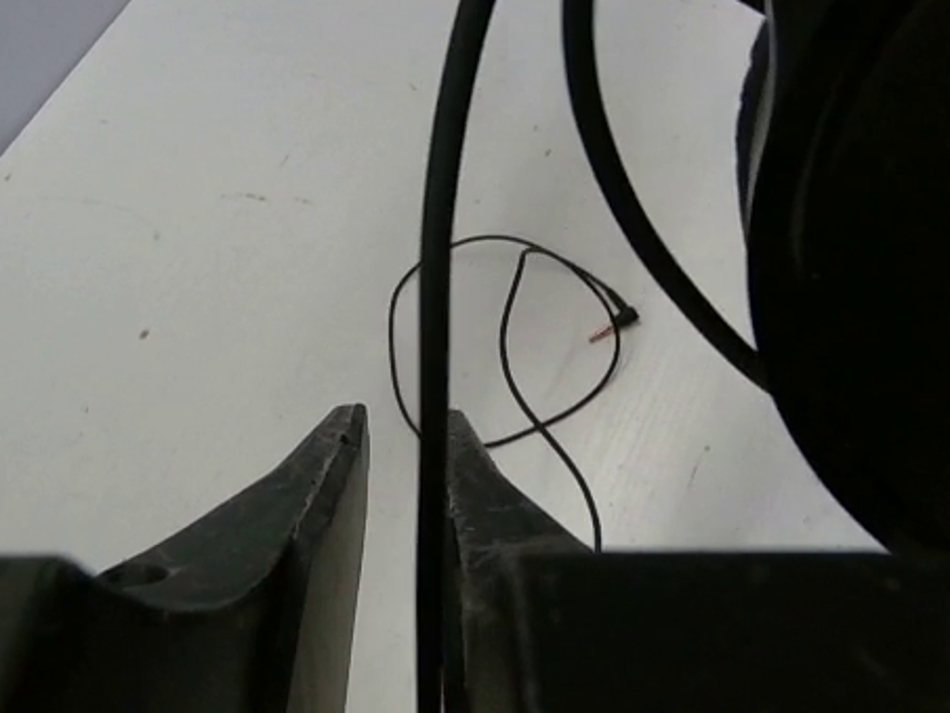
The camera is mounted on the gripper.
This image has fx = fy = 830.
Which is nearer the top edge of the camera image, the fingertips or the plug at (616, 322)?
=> The plug at (616, 322).
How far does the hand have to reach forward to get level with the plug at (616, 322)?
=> About 19.3 cm.
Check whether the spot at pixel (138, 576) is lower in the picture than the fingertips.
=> Yes.
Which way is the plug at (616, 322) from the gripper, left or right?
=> Right.
